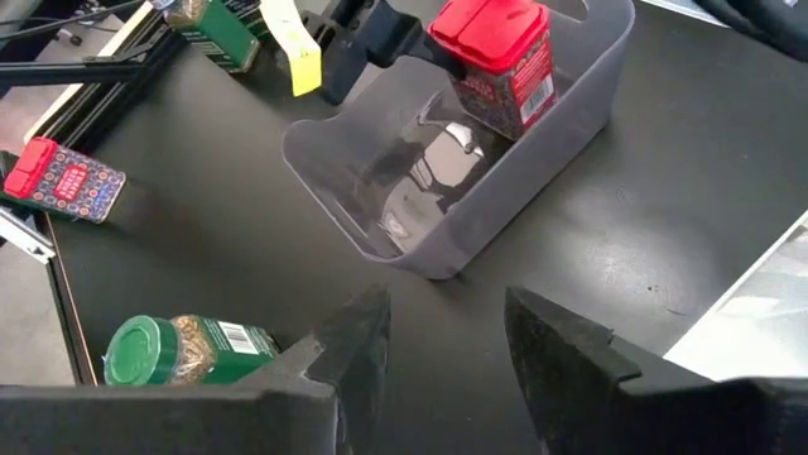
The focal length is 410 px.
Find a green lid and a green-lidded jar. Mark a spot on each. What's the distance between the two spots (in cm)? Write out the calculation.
Green lid: pixel (144, 345), depth ≈ 22.7 cm
Green-lidded jar: pixel (190, 349), depth ≈ 24.1 cm
Difference in the image plane ≈ 1.9 cm
Depth difference = 24.1 − 22.7 = 1.4 cm
Total distance = √(difference in the image plane² + depth difference²) = √(1.9² + 1.4²) = 2.4 cm
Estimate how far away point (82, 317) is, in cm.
44.9
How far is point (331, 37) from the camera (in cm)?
21.3
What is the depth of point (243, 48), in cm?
46.3
